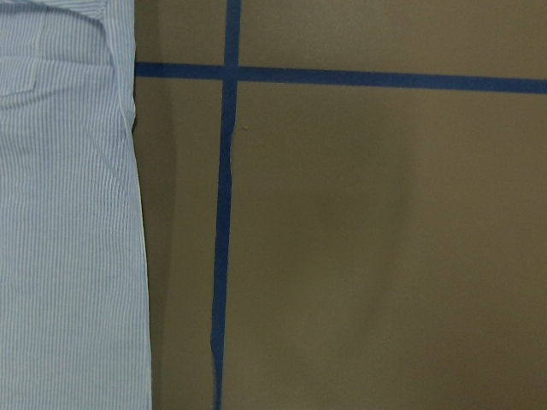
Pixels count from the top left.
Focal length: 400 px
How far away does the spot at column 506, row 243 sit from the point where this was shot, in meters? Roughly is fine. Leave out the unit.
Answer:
0.28
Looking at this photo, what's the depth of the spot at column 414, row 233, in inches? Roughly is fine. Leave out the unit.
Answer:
11
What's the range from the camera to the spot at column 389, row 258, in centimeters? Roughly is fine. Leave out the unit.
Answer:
28
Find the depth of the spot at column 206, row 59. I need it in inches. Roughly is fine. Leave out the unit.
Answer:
11
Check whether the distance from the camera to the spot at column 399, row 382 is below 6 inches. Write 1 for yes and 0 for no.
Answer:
0
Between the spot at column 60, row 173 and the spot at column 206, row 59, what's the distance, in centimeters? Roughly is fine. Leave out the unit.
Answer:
13
